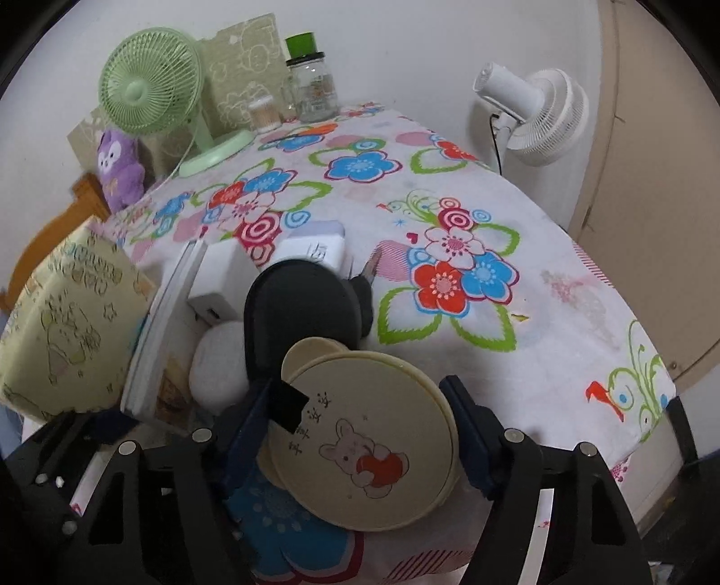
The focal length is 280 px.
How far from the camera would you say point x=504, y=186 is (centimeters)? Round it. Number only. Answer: 21
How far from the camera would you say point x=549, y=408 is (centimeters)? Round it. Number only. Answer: 10
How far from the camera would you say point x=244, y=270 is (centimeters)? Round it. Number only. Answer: 16
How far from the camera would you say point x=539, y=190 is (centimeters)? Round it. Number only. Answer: 84
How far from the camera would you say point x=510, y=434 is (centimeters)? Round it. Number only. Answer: 7
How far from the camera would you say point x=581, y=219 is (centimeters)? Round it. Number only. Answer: 87
